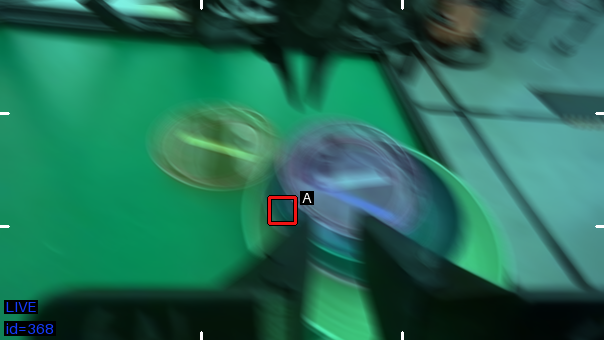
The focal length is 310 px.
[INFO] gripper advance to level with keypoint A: 16.2 cm
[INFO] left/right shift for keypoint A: 3.1 cm to the left
